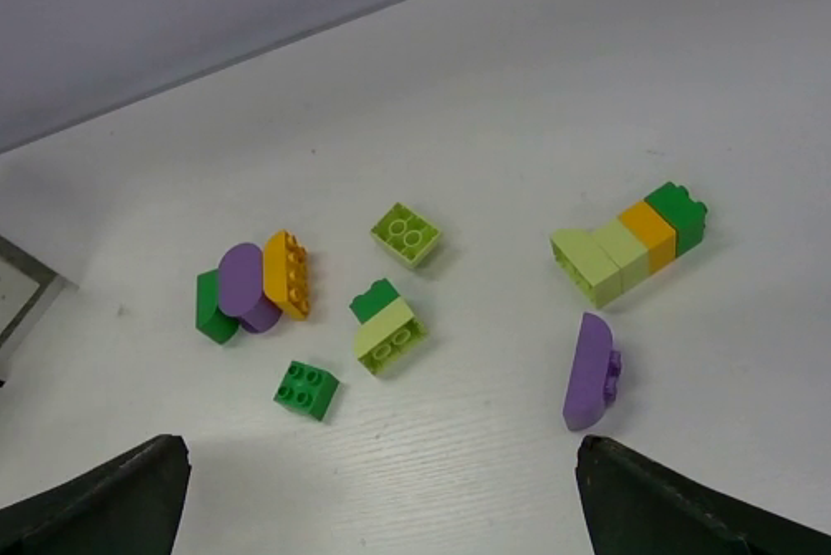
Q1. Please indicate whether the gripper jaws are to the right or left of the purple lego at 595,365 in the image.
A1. left

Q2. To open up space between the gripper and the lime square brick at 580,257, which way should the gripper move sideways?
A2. left

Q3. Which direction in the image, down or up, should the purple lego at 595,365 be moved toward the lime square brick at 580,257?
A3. up

